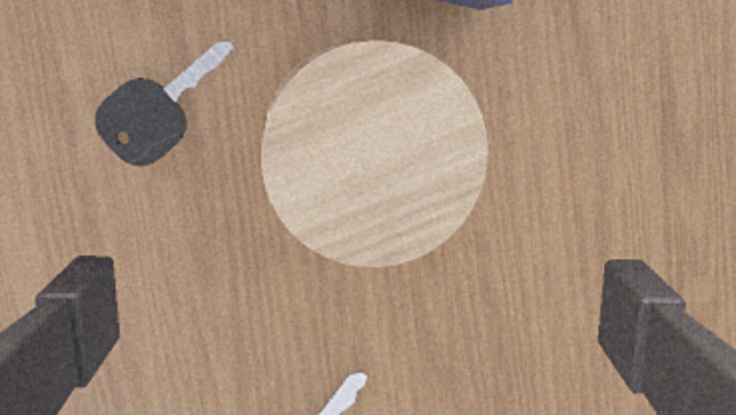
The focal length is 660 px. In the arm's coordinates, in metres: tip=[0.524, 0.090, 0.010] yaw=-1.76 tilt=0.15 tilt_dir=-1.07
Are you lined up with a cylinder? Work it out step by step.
Cylinder: pixel (373, 152)
Spot straight below the gripper: (332, 219)
Gap right in the image ≈ 0.010 m
Gap up in the image ≈ 0.017 m
Image right, in the arm's axes = (cos(yaw), sin(yaw)) = (cos(-1.76), sin(-1.76)) = (-0.188, -0.982)
Image up, in the arm's axes = (-sin(yaw), cos(yaw)) = (0.982, -0.188)
Move = gap right × image right + gap up × image up = 0.010 × (-0.188, -0.982) + 0.017 × (0.982, -0.188) = (0.015, -0.013) m
Target = tip + move = (0.524, 0.090) + (0.015, -0.013) = (0.539, 0.077) m
Distance to move = √(0.015² + (-0.013)²) = 0.01985 m
Lined up (within 0.02 m)? 0.01985 < 0.02, so yes
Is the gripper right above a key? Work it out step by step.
Key: pixel (152, 112)
Spot straight below the gripper: (332, 219)
Gap right in the image ≈ -0.051 m
Gap up in the image ≈ 0.024 m
Image right, in the arm's axes = (cos(yaw), sin(yaw)) = (cos(-1.76), sin(-1.76)) = (-0.188, -0.982)
Image up, in the arm's axes = (-sin(yaw), cos(yaw)) = (0.982, -0.188)
Move = gap right × image right + gap up × image up = -0.051 × (-0.188, -0.982) + 0.024 × (0.982, -0.188) = (0.033, 0.046) m
Target = tip + move = (0.524, 0.090) + (0.033, 0.046) = (0.557, 0.136) m
Distance to move = √(0.033² + 0.046²) = 0.057 m
Lined up (within 0.02 m)? 0.057 ≥ 0.02, so no
